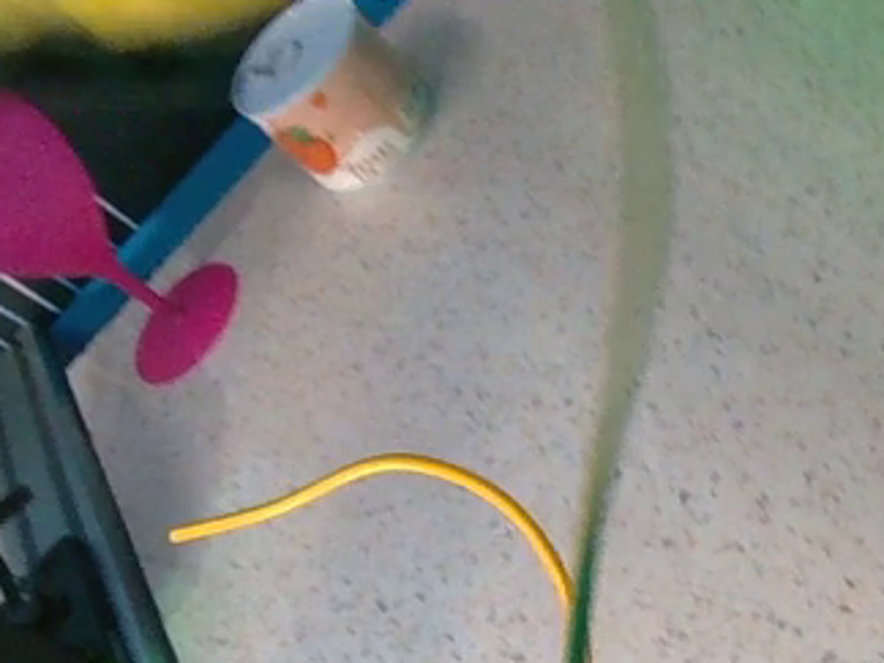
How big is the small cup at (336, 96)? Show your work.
Actual span ≈ 9.4 cm
Edges: (267, 27), (400, 160)
Apparent span = sqrt((400 - 267)^2 + (160 - 27)^2) = 188 px
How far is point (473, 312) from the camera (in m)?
0.441
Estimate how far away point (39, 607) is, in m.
0.481
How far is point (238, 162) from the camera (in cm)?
63.8
